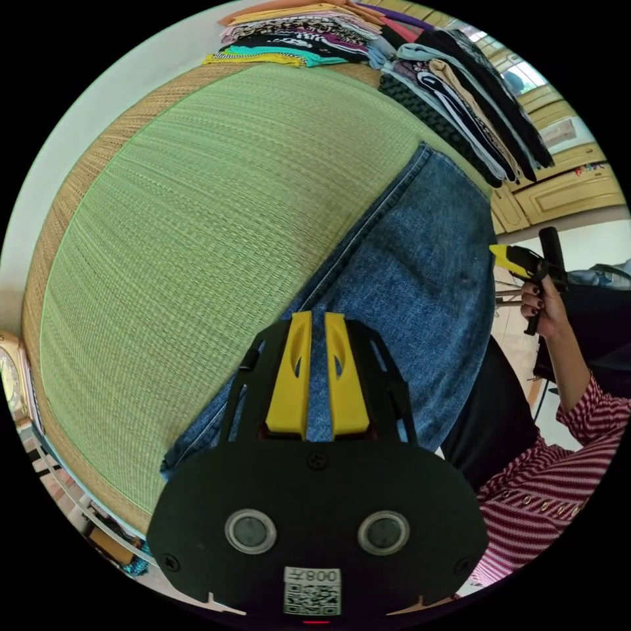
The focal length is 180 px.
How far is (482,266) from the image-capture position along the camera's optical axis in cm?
21.1

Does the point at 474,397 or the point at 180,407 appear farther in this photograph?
the point at 474,397

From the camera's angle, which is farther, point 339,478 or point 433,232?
point 433,232

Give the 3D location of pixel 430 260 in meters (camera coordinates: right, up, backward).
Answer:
(0.134, 0.074, -0.195)

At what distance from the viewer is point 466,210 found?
213mm

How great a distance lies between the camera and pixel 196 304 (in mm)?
159

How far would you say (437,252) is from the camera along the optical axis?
19.8 centimetres

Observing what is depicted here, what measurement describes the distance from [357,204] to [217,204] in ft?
0.51

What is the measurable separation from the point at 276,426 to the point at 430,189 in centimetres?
32.5

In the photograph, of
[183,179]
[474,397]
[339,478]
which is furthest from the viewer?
[474,397]

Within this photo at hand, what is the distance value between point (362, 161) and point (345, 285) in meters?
0.18

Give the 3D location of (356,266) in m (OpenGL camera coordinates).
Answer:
(0.036, 0.055, -0.178)

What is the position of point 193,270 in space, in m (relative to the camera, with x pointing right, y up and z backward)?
(-0.127, 0.051, -0.156)

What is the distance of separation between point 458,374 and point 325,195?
0.28 m

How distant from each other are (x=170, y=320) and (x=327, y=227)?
0.622 ft

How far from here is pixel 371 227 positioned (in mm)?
183

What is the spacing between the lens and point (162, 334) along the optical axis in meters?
0.15

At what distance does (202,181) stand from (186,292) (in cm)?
13.6

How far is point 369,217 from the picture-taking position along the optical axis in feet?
0.60

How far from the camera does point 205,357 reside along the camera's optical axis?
16.0 centimetres

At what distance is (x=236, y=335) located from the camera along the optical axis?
6.49 inches

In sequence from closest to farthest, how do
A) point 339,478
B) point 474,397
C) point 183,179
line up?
1. point 339,478
2. point 183,179
3. point 474,397

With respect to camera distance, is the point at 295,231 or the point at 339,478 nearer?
the point at 339,478
